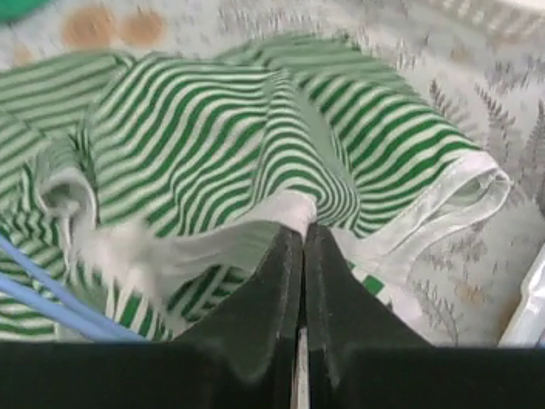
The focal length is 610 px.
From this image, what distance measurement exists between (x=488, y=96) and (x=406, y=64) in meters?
0.059

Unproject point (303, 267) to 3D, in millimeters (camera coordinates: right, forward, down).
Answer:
(6, 115, 12)

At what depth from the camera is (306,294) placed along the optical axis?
103 millimetres

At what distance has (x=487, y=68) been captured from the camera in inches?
15.74

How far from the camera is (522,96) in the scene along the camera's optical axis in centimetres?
39.4

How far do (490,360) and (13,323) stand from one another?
0.398 metres

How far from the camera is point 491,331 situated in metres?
0.370

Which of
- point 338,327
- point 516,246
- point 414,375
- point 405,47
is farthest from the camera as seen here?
point 405,47

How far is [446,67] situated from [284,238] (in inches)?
12.28

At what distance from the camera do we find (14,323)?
38.6 centimetres

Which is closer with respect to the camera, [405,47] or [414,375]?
[414,375]

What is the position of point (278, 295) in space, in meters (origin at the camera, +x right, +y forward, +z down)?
(0.001, 0.099, 0.015)

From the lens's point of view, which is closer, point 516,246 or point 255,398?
point 255,398

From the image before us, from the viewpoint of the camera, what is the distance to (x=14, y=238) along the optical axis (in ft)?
1.254

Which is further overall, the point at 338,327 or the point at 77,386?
the point at 338,327

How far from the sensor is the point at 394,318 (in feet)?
0.291

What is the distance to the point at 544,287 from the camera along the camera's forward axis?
0.271 metres

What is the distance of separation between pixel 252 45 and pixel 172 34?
61 mm

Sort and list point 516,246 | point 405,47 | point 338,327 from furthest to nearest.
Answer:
point 405,47
point 516,246
point 338,327

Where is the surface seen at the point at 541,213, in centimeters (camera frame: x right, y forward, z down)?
(17.2, 37.8, 0.6)

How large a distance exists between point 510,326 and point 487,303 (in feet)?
0.341

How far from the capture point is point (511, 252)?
37.6 cm

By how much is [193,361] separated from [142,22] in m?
0.435
